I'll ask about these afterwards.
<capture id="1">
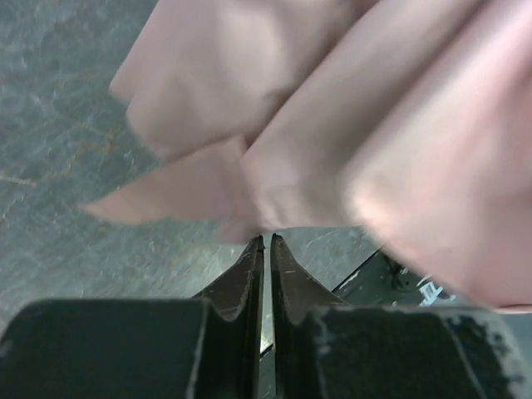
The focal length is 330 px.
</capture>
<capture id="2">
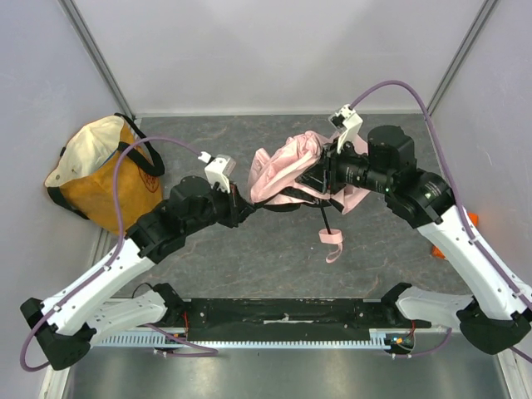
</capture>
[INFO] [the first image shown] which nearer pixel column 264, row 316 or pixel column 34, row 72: pixel column 264, row 316
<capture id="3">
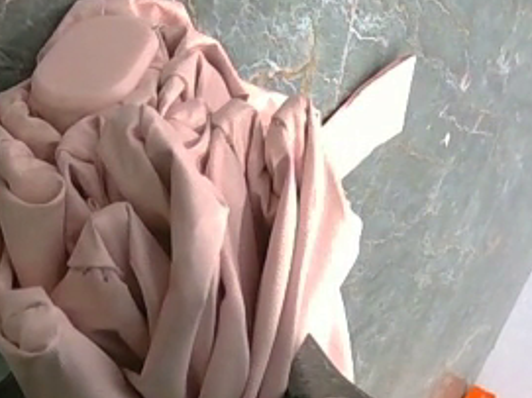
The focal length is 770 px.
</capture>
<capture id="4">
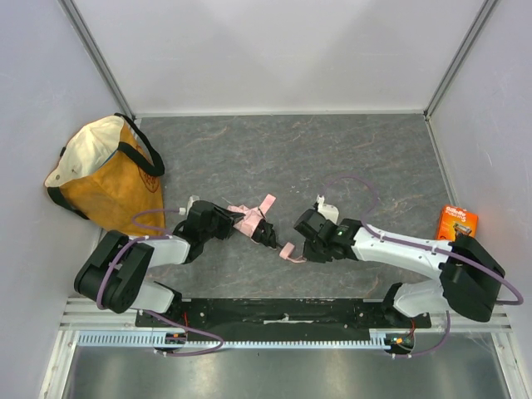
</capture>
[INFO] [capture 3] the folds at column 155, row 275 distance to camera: 0.101 m
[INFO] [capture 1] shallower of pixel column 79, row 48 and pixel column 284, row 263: pixel column 284, row 263
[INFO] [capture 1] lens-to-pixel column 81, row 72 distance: 0.361 m
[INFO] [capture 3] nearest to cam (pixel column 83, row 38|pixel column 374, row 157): pixel column 83, row 38
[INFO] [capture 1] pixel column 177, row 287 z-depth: 0.365 m
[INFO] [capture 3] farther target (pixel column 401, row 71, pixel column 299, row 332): pixel column 401, row 71
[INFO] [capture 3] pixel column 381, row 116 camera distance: 0.252 m
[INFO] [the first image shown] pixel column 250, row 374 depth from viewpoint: 0.065 m
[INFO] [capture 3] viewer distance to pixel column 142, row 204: 0.104 m
